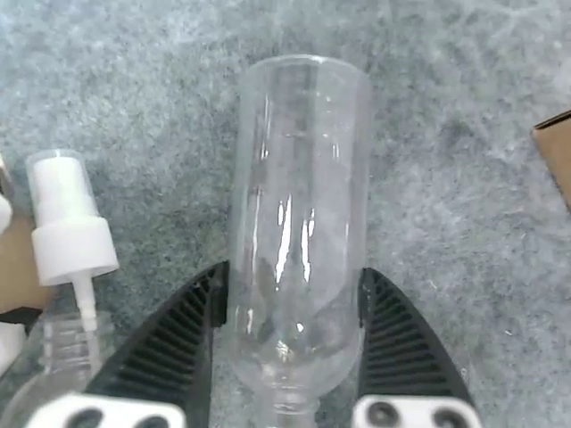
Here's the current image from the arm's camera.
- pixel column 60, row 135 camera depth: 15.9 cm
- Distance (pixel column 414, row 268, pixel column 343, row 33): 10.2 cm
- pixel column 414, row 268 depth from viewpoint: 16.2 cm
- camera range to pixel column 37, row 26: 16.3 cm
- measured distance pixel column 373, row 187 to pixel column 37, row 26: 15.1 cm
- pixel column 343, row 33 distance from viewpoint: 17.0 cm
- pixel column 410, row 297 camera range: 16.0 cm
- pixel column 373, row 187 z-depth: 16.4 cm
